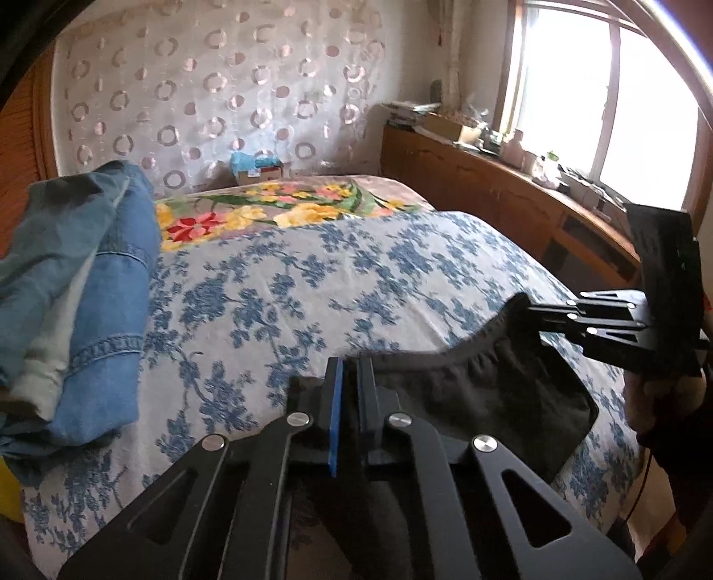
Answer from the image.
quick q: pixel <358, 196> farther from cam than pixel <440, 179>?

no

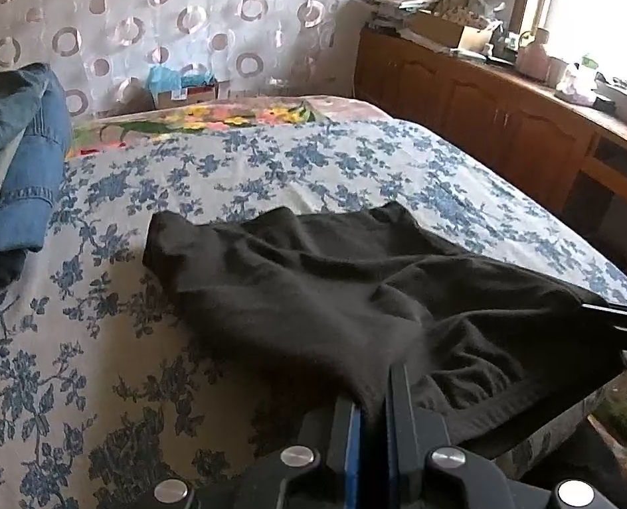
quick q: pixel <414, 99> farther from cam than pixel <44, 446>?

yes

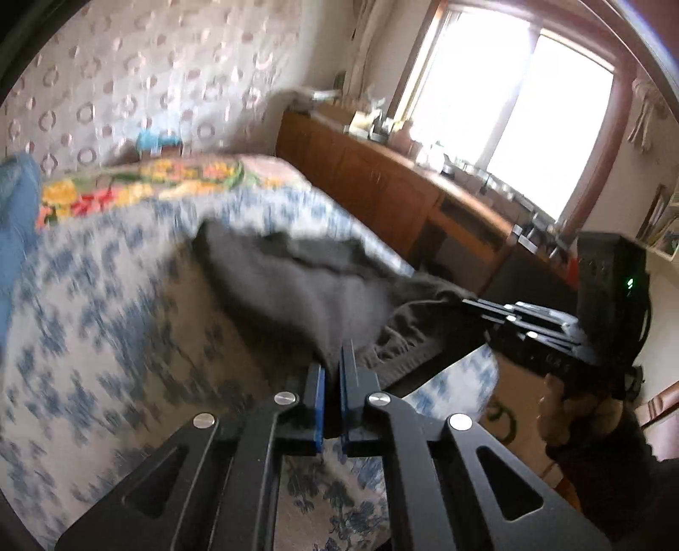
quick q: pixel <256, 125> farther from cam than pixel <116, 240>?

yes

